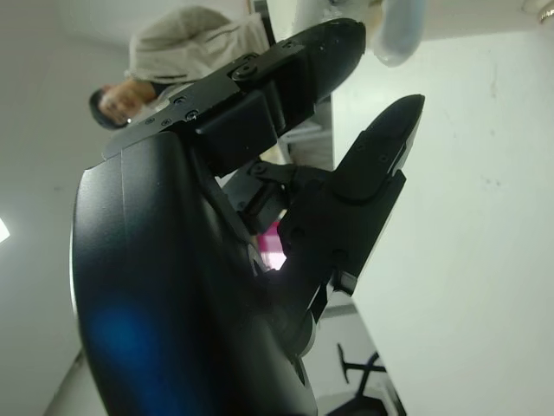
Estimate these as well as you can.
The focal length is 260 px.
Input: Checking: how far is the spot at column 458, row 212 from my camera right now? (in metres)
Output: Approx. 0.263 metres.
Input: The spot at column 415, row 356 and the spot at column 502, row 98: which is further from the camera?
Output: The spot at column 415, row 356.
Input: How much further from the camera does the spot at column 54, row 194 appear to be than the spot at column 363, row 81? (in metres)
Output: Approx. 2.200 metres.
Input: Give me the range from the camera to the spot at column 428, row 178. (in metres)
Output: Approx. 0.299 metres.
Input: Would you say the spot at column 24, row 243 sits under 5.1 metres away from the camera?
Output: Yes.
